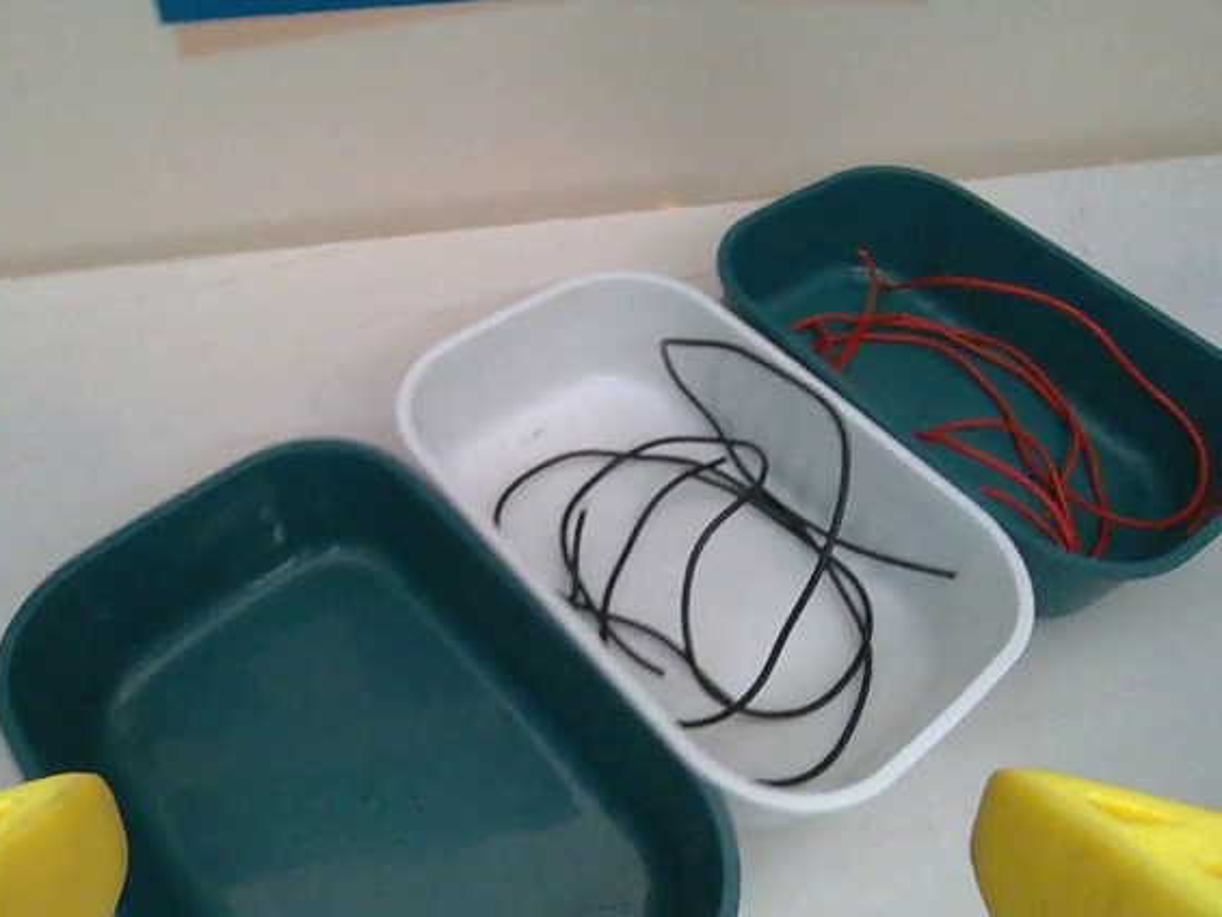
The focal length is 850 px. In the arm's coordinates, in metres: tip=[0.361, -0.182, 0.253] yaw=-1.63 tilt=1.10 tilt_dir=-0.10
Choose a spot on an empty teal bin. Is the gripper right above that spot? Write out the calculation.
Empty teal bin: pixel (100, 610)
Going straight down, the gripper lands: below the image
Gap right in the image: about -0.154 m
Gap up in the image: about 0.131 m
Image right, in the arm's axes = (cos(yaw), sin(yaw)) = (cos(-1.63), sin(-1.63)) = (-0.059, -0.998)
Image up, in the arm's axes = (-sin(yaw), cos(yaw)) = (0.998, -0.059)
Move = gap right * image right + gap up * image up = -0.154 * (-0.059, -0.998) + 0.131 * (0.998, -0.059) = (0.140, 0.146) m
New position = tip + move = (0.361, -0.182) + (0.140, 0.146) = (0.501, -0.036) m
Distance to move = sqrt(0.140^2 + 0.146^2) = 0.202 m
Lined up (within 0.02 m)? 0.202 >= 0.02, so no
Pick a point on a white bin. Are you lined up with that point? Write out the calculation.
White bin: pixel (963, 675)
Going straight down, the gripper lands: below the image
Gap right in the image: about 0.164 m
Gap up in the image: about 0.105 m
Image right, in the arm's axes = (cos(yaw), sin(yaw)) = (cos(-1.63), sin(-1.63)) = (-0.059, -0.998)
Image up, in the arm's axes = (-sin(yaw), cos(yaw)) = (0.998, -0.059)
Move = gap right * image right + gap up * image up = 0.164 * (-0.059, -0.998) + 0.105 * (0.998, -0.059) = (0.095, -0.170) m
New position = tip + move = (0.361, -0.182) + (0.095, -0.170) = (0.456, -0.352) m
Distance to move = sqrt(0.095^2 + (-0.170)^2) = 0.195 m
Lined up (within 0.02 m)? 0.195 >= 0.02, so no
